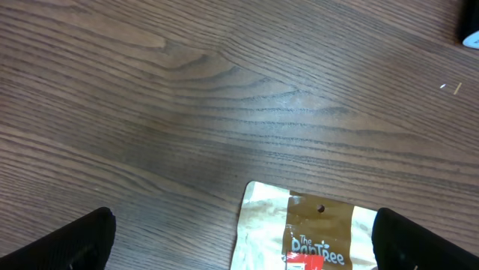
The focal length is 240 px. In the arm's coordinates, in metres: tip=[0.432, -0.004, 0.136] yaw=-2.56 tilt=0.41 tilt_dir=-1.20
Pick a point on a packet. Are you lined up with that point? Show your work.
Packet: pixel (293, 223)
Where the gripper would land: (226, 161)
Error right in the picture: about 0.069 m
Error up in the picture: about -0.063 m
Picture right, in the arm's axes = (cos(yaw), sin(yaw)) = (cos(-2.56), sin(-2.56)) = (-0.836, -0.549)
Picture up, in the arm's axes = (-sin(yaw), cos(yaw)) = (0.549, -0.836)
Move = error right * picture right + error up * picture up = 0.069 * (-0.836, -0.549) + (-0.063) * (0.549, -0.836) = (-0.092, 0.015) m
Target = tip + move = (0.432, -0.004) + (-0.092, 0.015) = (0.340, 0.011) m
Length of the move = sqrt((-0.092)^2 + 0.015^2) = 0.093 m
Lined up (within 0.02 m)? 0.093 >= 0.02, so no
